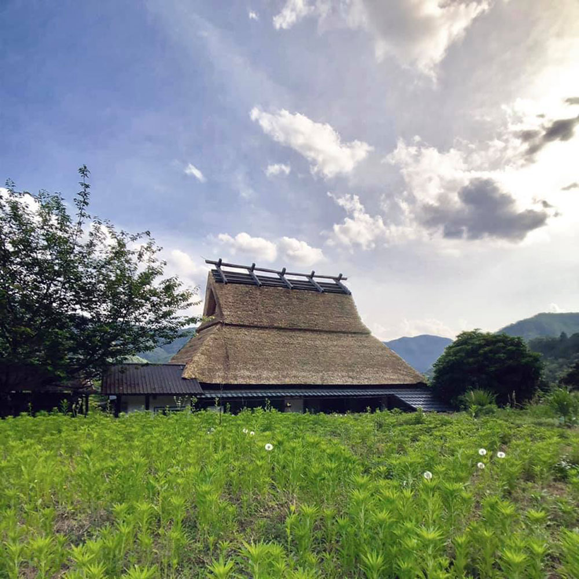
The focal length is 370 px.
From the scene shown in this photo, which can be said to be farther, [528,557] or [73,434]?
[73,434]

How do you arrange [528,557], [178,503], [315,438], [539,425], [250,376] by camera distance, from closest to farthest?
[528,557]
[178,503]
[315,438]
[539,425]
[250,376]

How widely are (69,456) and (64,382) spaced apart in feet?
36.1

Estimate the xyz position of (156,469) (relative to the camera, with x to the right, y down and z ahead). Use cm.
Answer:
(-167, 225, 467)

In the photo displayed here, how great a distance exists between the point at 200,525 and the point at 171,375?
14.9m

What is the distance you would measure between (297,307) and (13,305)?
16.1 meters

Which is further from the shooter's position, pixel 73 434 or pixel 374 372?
pixel 374 372

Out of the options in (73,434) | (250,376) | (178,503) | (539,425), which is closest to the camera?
(178,503)

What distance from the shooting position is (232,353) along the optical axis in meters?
19.5

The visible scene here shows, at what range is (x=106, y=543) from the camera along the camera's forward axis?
238 cm

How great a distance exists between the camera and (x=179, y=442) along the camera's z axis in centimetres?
505

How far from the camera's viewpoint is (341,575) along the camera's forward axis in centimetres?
276

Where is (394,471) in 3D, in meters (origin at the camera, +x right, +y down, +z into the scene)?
(1.25, 2.15, 4.43)

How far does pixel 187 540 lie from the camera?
9.56ft

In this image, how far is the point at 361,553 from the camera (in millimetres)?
2416

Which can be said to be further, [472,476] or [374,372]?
[374,372]

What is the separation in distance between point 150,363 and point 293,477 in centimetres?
1560

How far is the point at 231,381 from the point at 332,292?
1299 centimetres

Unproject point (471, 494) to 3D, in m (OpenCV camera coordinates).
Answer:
(1.49, 1.67, 3.04)

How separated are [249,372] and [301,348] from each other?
14.4 ft

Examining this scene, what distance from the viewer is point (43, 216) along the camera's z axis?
14492mm

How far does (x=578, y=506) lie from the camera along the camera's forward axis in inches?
154

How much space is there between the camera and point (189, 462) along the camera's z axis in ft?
13.8
